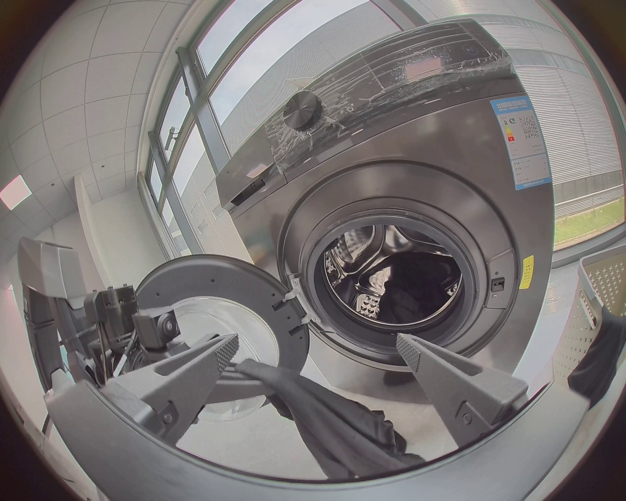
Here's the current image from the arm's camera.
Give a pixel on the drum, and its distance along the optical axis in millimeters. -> (418, 287), 495mm
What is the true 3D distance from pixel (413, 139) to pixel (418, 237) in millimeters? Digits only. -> 369
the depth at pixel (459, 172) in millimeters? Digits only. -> 148
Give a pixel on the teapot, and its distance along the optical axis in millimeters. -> no teapot visible
